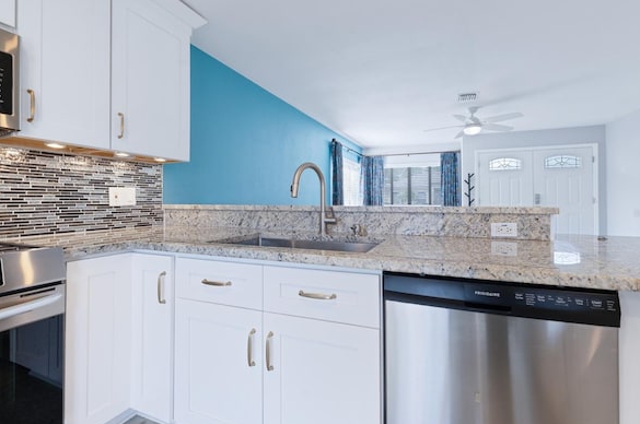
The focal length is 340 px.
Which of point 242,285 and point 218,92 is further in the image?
point 218,92

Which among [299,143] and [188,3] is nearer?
[188,3]

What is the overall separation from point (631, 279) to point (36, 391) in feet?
6.01

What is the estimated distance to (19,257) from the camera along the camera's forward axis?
1.09m

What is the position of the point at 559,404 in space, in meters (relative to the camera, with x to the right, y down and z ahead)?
(0.64, 0.52, 0.89)

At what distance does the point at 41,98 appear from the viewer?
137 cm

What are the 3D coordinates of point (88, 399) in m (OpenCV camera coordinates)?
(-0.93, 0.75, 1.36)

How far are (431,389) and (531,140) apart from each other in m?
5.75

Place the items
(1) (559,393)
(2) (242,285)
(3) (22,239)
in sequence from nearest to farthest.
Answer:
(1) (559,393) → (2) (242,285) → (3) (22,239)

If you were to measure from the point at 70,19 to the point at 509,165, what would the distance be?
5.97 metres

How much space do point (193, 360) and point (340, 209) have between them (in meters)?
1.05

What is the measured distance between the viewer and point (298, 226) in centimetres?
205

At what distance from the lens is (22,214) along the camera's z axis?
1591 mm

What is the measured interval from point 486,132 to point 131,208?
5.46 metres

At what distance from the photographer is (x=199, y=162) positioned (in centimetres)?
257

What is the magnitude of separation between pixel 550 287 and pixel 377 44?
2217 mm

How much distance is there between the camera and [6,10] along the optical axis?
4.17ft

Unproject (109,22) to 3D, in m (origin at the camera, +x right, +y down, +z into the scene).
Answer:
(-1.01, -0.91, 1.63)

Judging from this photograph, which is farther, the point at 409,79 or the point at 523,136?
the point at 523,136

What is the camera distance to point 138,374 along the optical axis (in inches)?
60.3

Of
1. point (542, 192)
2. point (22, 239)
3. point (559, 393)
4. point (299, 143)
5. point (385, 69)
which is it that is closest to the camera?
point (559, 393)

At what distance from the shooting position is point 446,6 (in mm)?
2067

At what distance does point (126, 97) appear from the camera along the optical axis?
1.70 metres
